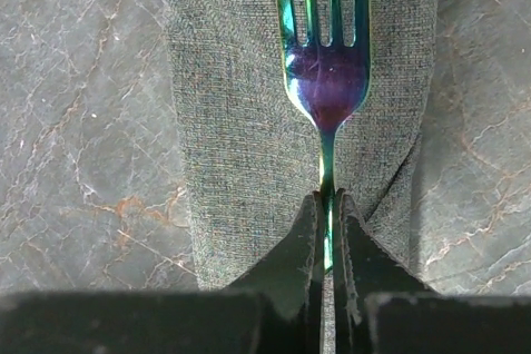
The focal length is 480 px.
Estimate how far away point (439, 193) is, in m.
0.183
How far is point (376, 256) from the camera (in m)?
0.094
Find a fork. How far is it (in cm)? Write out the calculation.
Position in the image: (326, 68)
Edge pixels: (285, 81), (370, 76)
Apparent size = √((370 - 285)² + (81 - 76)²) = 85 px
Physical size ≈ 2.3 cm
Depth = focal length × physical size / apparent size = 480 × 2.3 / 85 = 13.0 cm
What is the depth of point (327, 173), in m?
0.141
